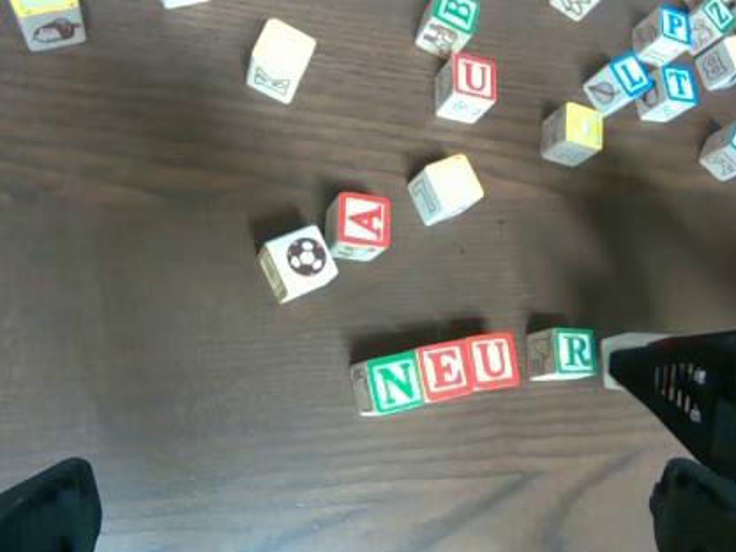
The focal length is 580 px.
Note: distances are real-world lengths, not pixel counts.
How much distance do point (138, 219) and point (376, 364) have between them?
15.0 centimetres

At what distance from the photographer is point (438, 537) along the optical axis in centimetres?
32.1

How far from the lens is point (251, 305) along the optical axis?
31.9 cm

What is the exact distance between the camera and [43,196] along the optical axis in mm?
298

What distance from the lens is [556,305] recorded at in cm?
38.5

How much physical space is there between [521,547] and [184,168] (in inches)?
11.66

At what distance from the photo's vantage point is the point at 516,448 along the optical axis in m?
0.350

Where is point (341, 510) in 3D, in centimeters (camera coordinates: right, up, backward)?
(-1.4, -12.8, -30.8)

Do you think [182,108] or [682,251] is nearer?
[182,108]

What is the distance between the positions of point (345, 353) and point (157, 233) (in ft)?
0.402

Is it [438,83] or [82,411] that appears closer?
[82,411]

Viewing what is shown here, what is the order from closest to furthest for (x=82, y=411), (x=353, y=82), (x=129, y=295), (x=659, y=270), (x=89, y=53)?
(x=82, y=411)
(x=129, y=295)
(x=89, y=53)
(x=353, y=82)
(x=659, y=270)

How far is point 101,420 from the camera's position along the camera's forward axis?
0.923 ft

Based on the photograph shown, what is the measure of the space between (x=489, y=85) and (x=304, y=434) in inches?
9.70

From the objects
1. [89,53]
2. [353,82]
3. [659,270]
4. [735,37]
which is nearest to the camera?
[89,53]

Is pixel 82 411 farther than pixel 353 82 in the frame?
No

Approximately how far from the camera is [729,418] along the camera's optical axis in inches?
10.02

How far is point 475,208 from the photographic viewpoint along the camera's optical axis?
0.382 metres

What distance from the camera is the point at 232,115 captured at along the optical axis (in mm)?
342

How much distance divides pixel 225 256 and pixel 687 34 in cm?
39.7

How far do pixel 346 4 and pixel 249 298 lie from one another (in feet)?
0.699

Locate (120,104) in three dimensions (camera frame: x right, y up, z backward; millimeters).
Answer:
(-138, 96, -322)

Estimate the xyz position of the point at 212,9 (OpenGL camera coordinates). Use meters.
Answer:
(-0.095, 0.163, -0.355)
